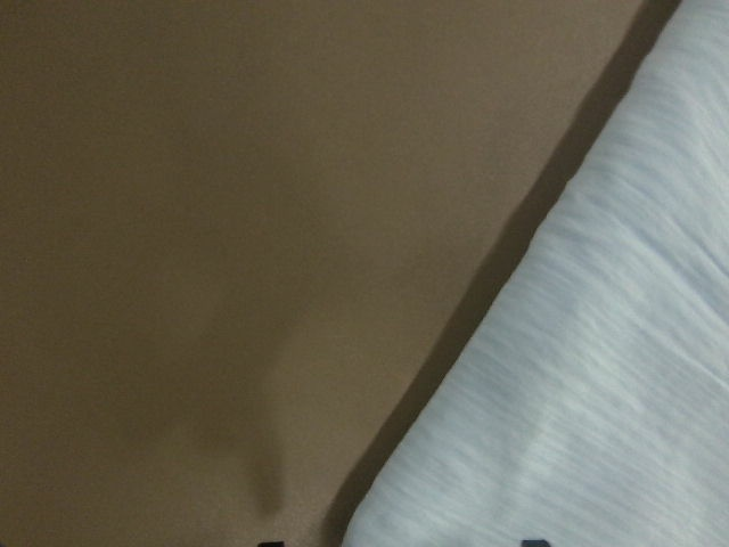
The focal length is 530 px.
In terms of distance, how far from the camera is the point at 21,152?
150 mm

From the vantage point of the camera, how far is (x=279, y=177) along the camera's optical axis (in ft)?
0.536

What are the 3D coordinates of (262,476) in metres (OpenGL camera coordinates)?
(-0.032, -0.063, -0.166)

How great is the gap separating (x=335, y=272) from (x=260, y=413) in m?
0.050

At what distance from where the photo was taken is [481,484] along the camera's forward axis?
0.569 ft

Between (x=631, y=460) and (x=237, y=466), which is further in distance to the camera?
(x=631, y=460)

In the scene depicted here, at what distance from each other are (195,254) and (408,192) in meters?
0.069

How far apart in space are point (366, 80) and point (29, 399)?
0.454 feet

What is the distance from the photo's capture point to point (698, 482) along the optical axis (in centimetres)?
19.1

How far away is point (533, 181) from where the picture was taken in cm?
17.9

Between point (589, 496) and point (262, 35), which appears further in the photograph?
point (589, 496)

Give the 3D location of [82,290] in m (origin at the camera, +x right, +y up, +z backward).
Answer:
(-0.082, -0.004, -0.154)

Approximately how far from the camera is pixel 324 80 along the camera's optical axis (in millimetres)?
165

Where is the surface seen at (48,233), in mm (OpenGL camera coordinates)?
(-91, 13, -152)

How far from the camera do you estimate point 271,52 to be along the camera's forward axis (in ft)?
0.530

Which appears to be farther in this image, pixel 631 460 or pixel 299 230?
pixel 631 460

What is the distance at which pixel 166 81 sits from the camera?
0.512ft

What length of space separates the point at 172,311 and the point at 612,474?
157 millimetres

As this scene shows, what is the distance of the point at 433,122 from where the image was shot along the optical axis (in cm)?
17.2

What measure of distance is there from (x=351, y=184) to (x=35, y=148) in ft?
0.300

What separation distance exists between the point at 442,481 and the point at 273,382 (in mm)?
63
